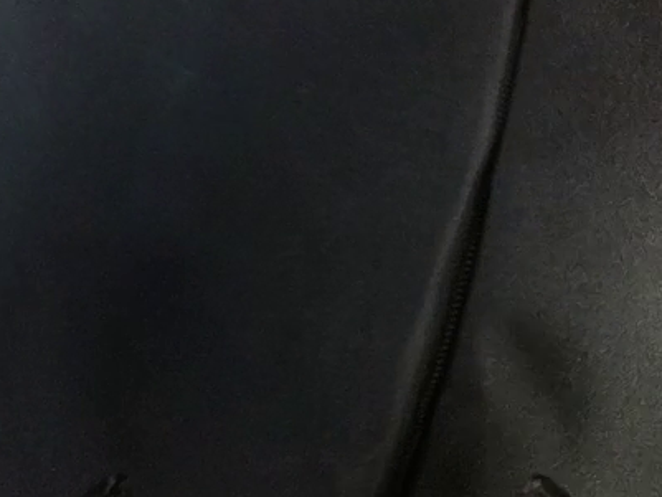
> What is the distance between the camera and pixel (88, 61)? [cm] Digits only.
17.4
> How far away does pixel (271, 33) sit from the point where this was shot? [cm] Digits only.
14.7
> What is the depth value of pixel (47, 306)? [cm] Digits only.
16.2
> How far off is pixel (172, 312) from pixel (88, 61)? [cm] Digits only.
9.7
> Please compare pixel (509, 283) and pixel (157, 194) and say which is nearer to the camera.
pixel (509, 283)
